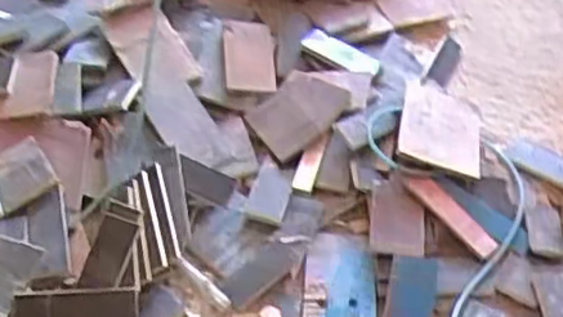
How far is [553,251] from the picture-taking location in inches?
58.53

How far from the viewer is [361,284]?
1.424 meters

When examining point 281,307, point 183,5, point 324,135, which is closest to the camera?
point 281,307

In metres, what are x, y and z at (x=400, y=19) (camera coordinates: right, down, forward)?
(0.259, -0.302, 1.815)

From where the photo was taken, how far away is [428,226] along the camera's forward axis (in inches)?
58.51

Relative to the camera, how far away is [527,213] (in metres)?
1.521

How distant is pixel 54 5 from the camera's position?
1698 millimetres

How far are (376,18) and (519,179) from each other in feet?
1.509

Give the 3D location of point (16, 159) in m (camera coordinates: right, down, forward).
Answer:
(-0.460, 0.001, 1.462)

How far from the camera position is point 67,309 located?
1316 millimetres

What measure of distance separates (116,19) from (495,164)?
786mm

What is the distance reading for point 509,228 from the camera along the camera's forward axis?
4.911 ft

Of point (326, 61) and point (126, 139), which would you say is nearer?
point (126, 139)

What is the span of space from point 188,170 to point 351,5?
0.515 m

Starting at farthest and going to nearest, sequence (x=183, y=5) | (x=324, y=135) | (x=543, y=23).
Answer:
(x=543, y=23) > (x=183, y=5) > (x=324, y=135)

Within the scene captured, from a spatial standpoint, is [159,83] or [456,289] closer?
[456,289]

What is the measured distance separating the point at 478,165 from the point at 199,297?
0.593 meters

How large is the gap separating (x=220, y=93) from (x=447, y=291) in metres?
0.578

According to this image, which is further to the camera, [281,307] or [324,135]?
[324,135]

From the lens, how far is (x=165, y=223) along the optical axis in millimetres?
1449

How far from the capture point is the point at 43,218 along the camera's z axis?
1.417 meters

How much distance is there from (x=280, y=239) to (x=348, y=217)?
136 mm

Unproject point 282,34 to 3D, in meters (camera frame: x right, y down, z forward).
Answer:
(0.003, -0.255, 1.711)
